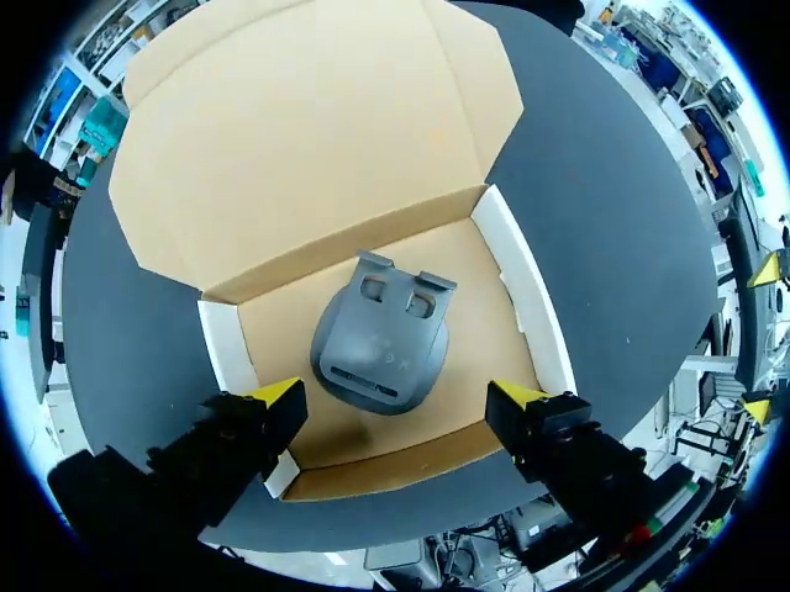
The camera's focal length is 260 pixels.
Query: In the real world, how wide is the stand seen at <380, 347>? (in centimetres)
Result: 8.2 cm.
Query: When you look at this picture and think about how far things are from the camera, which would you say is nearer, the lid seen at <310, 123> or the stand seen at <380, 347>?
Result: The lid.
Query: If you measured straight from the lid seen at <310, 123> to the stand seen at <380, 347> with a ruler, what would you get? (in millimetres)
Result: 124 mm.
